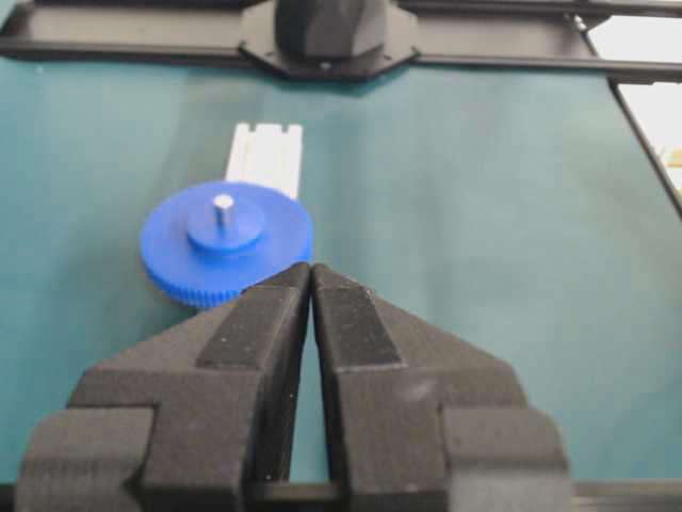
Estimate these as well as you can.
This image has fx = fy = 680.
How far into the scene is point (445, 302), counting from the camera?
517 millimeters
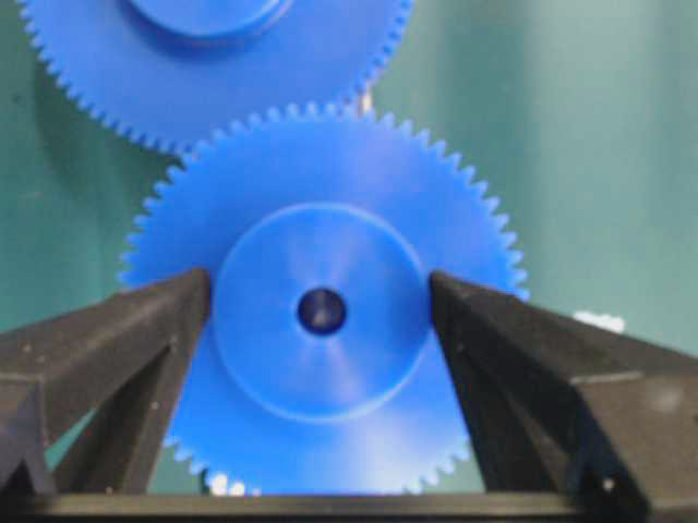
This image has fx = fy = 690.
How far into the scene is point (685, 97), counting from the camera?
234 millimeters
